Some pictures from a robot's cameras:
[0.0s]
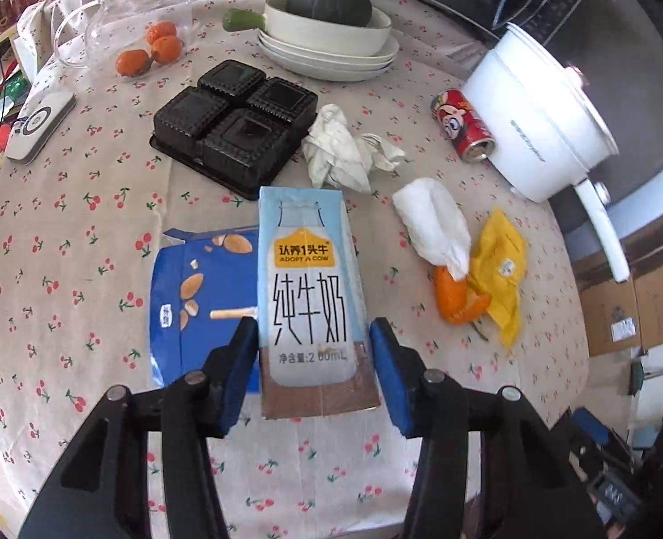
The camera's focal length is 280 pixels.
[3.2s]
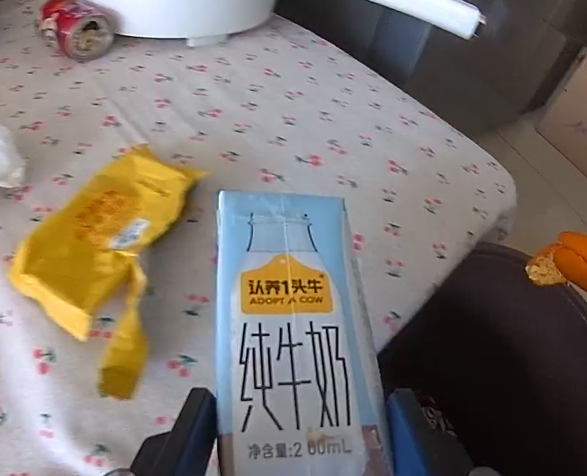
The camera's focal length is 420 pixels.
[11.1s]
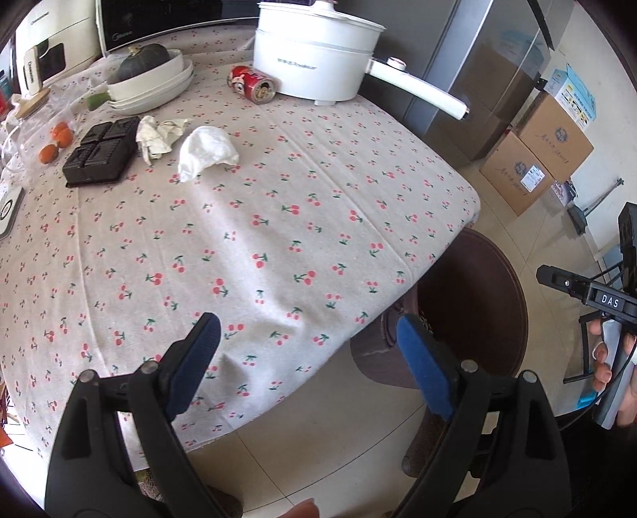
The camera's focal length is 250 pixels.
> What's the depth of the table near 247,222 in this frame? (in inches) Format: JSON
{"estimate_in": 8.7}
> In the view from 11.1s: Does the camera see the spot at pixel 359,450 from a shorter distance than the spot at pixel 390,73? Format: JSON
{"estimate": false}
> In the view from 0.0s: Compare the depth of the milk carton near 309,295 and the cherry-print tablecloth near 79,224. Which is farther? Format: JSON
{"estimate": "cherry-print tablecloth"}
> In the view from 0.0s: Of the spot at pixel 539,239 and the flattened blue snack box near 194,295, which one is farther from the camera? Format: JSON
{"estimate": "spot at pixel 539,239"}
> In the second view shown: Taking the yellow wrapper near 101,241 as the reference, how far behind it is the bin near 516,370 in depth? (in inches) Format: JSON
{"estimate_in": 6.8}
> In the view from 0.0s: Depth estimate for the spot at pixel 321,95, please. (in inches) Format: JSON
{"estimate_in": 9.9}
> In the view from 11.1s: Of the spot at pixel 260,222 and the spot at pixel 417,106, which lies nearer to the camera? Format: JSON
{"estimate": "spot at pixel 260,222"}
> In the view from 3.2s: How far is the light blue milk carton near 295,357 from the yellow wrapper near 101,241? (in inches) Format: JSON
{"estimate_in": 5.6}
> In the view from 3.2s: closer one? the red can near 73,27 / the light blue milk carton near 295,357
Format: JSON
{"estimate": "light blue milk carton"}
